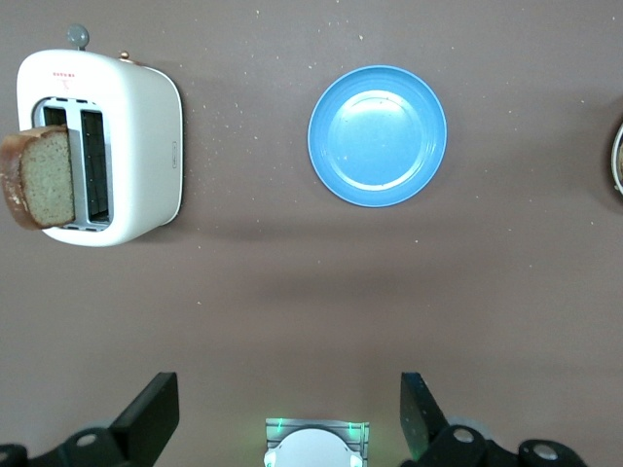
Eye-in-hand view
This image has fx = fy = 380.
Prompt: The toaster at pixel column 118, row 106 or the blue plate, which one's closer? Reply in plain English.
Response: Between the toaster at pixel column 118, row 106 and the blue plate, the nearer to the camera turns out to be the toaster.

Prompt: how far is it the blue plate at pixel column 377, row 135 to the slice at pixel column 35, row 160
[cm] Reply in plain English.
Response: The real-world distance between the blue plate at pixel column 377, row 135 and the slice at pixel column 35, row 160 is approximately 42.2 centimetres.

Prompt: Quick check: width of the blue plate, in cm? Reply in plain English.
Response: To fit around the blue plate, the fingers should spread 19.8 centimetres.

Prompt: How far away does the slice sit from the point where this was shot, in cm? Reply in plain English.
Response: The camera is separated from the slice by 37.8 centimetres.

